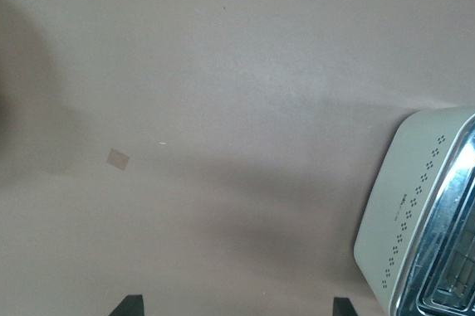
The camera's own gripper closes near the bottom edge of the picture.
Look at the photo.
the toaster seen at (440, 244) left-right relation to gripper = Right
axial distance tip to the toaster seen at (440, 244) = 5.0 in
